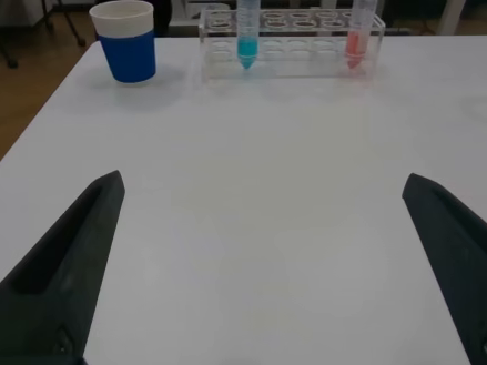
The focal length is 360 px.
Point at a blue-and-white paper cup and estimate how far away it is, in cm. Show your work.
Location: (127, 40)
Edges: (101, 43), (153, 39)
Size in pixels = sqrt((153 - 101)**2 + (43 - 39)**2) = 52 px
Actual size ~ 6.4 cm
Depth = focal length * actual size / size in pixels = 360 * 6.4 / 52 = 44.3 cm
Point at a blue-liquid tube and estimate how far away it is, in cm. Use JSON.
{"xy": [245, 57], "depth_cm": 47.7}
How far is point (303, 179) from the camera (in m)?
0.346
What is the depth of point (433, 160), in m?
0.367
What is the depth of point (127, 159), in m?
0.370
